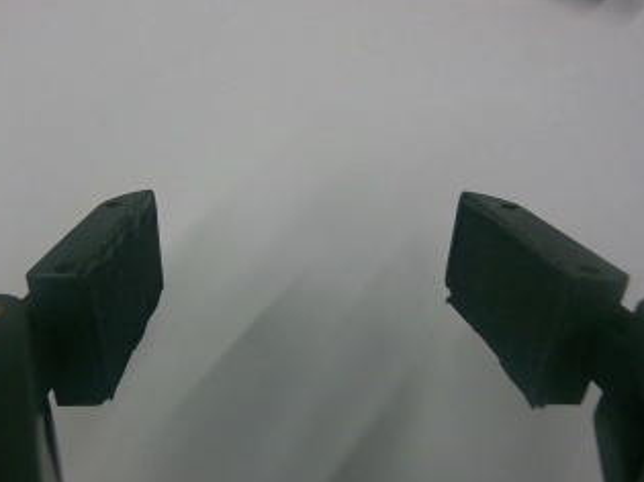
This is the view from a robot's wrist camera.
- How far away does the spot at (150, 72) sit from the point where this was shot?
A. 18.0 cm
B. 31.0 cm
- A. 18.0 cm
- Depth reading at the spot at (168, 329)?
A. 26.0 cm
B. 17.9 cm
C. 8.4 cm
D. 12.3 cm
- D. 12.3 cm
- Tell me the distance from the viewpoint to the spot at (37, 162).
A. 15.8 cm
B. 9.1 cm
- A. 15.8 cm
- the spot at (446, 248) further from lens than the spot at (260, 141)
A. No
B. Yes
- A. No
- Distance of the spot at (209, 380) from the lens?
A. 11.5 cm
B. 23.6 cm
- A. 11.5 cm
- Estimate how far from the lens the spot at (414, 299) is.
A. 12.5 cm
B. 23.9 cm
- A. 12.5 cm
